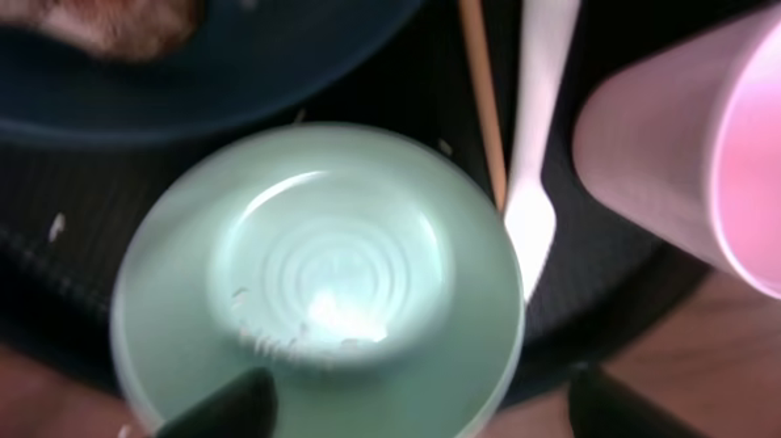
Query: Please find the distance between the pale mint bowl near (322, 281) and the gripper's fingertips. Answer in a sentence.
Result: The gap is 8.0 centimetres.
